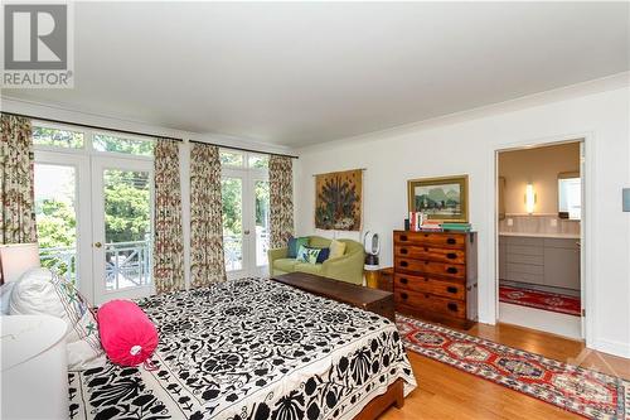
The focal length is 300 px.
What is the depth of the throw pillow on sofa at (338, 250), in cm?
479.7
